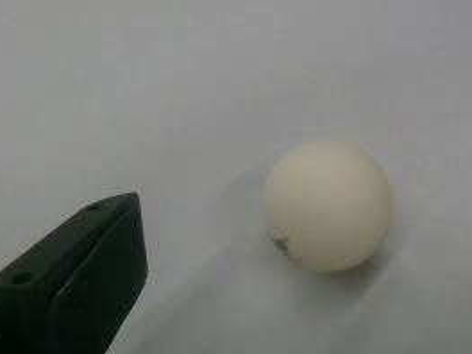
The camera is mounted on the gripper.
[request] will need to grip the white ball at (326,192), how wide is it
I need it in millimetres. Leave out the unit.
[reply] 37
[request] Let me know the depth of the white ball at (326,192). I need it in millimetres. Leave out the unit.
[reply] 104
